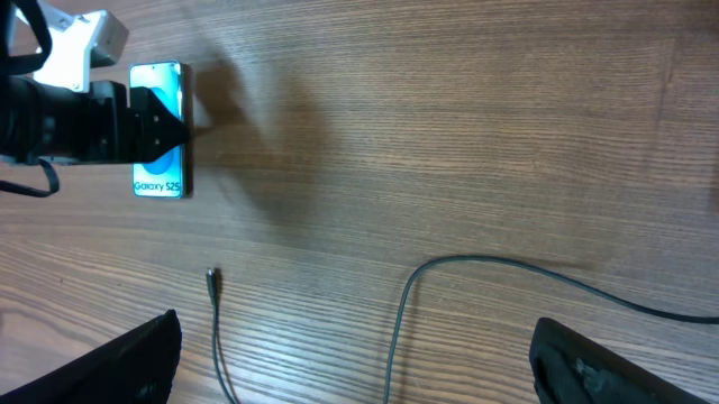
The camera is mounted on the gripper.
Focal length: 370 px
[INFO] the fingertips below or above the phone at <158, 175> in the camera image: below
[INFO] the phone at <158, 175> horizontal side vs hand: left
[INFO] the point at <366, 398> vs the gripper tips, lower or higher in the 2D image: lower
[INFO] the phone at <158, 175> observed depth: 15 in
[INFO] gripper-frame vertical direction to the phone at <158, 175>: down
